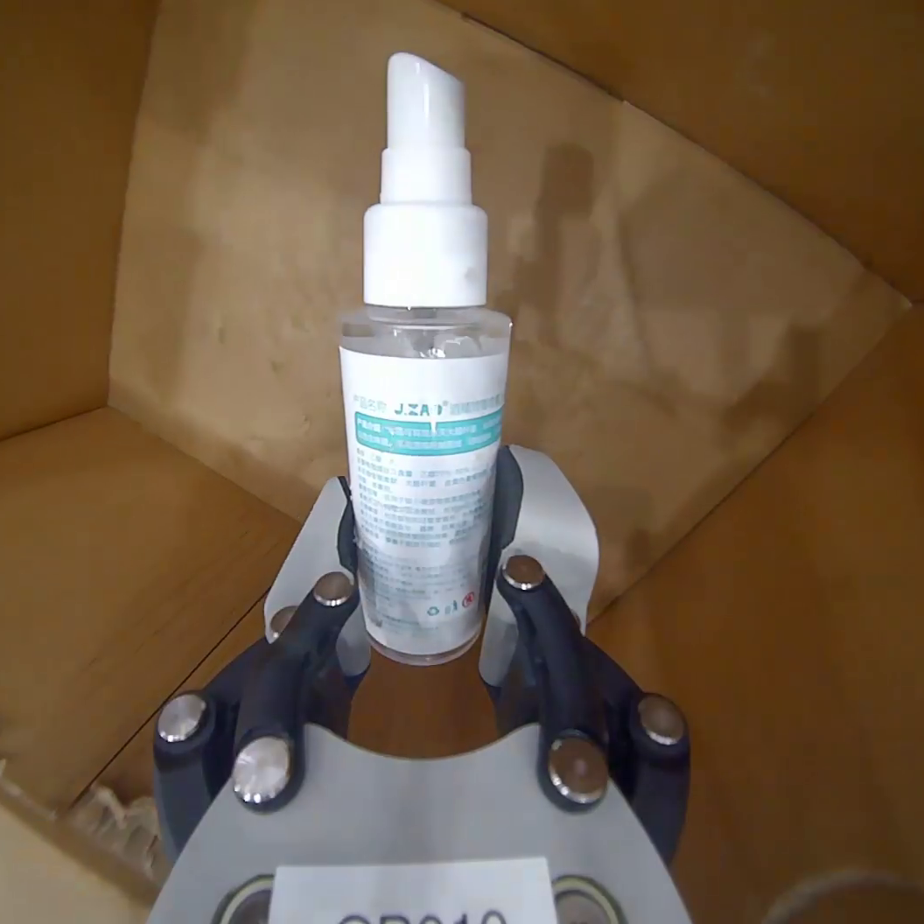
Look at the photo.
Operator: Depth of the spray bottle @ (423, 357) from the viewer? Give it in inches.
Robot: approx. 3.2 in
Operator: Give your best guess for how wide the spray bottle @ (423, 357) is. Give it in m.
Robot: approx. 0.035 m
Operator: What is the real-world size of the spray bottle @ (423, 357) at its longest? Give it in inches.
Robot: approx. 5.1 in
